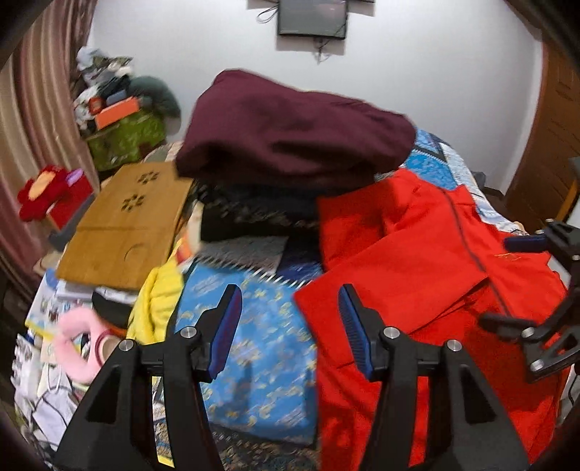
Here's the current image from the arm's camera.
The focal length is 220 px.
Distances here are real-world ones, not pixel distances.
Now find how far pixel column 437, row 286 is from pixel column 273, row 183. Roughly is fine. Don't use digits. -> Twenty-four centimetres.
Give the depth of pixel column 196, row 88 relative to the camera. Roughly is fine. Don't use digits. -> One hundred fourteen centimetres.
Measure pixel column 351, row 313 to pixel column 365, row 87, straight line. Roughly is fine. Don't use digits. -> One hundred fifty centimetres.
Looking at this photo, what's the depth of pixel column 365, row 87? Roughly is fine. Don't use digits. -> One hundred fourteen centimetres.
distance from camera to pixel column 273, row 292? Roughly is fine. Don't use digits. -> Twenty-seven centimetres.
